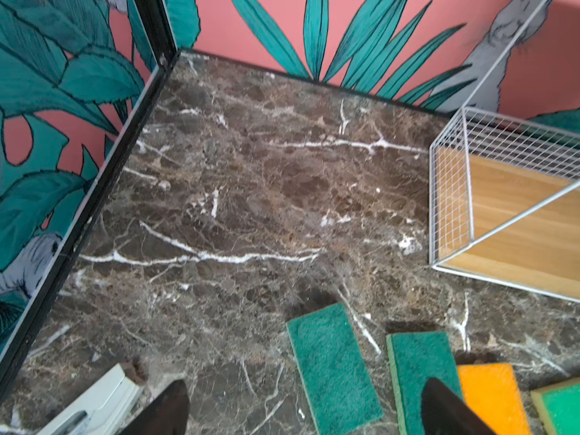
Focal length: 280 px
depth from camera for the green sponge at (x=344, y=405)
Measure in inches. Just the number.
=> 11.2
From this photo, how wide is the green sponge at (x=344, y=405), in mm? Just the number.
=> 70
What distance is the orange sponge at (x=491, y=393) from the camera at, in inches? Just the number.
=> 12.0
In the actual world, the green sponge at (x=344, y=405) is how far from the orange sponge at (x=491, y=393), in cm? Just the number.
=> 16.8
